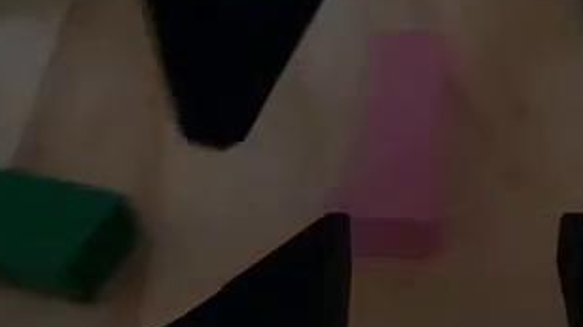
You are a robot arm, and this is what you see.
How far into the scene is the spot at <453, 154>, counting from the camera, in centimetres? 17.5 cm
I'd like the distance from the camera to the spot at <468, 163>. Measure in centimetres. 17.2 cm
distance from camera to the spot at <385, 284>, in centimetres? 15.1 cm
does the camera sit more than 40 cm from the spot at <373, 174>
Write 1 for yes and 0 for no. 0
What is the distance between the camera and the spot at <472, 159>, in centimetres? 17.2 cm
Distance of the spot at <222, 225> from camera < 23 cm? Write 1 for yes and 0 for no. 1
